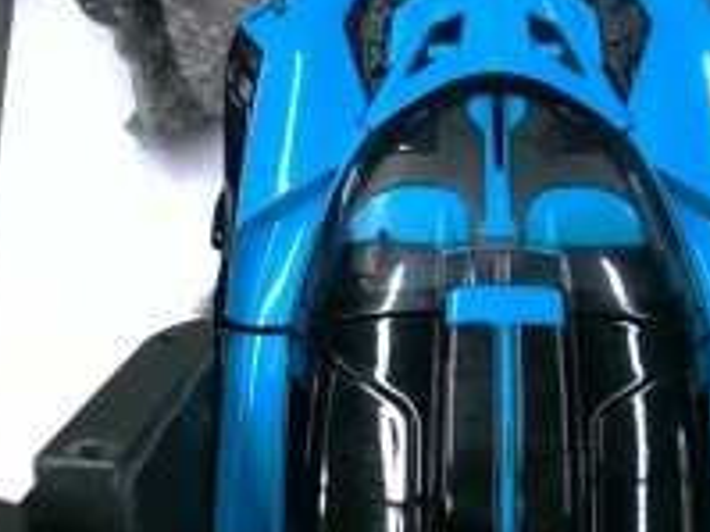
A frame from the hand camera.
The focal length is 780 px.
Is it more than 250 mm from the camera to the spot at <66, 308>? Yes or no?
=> yes
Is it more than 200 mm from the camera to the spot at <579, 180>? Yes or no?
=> no
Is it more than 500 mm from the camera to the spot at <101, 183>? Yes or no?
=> no
